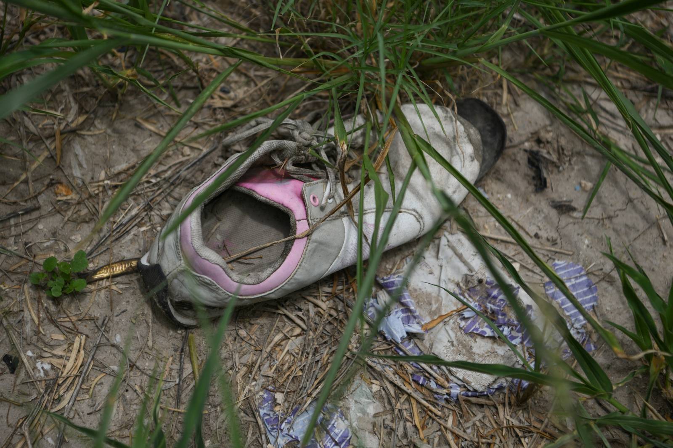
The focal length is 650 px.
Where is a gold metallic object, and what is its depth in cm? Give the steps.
Location: (114, 270)
Endpoints: (86, 278), (139, 259)
Size in pixels = √((139 − 86)² + (278 − 259)²) = 56 px
True size ≈ 3.5 cm
Depth = focal length × true size ÷ size in pixels = 650 × 3.5 ÷ 56 = 40.6 cm
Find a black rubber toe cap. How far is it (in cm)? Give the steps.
Location: (485, 130)
Endpoints: (473, 98), (496, 161)
Size in pixels = √((496 − 473)² + (161 − 98)²) = 67 px
True size ≈ 4.7 cm
Depth = focal length × true size ÷ size in pixels = 650 × 4.7 ÷ 67 = 45.6 cm
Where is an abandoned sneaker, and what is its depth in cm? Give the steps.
Location: (298, 207)
Endpoints: (144, 280), (502, 124)
Size in pixels = √((502 − 144)² + (280 − 124)²) = 391 px
True size ≈ 24.2 cm
Depth = focal length × true size ÷ size in pixels = 650 × 24.2 ÷ 391 = 40.2 cm
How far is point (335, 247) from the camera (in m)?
0.393
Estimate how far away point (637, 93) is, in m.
0.484
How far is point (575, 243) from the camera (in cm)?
44.2
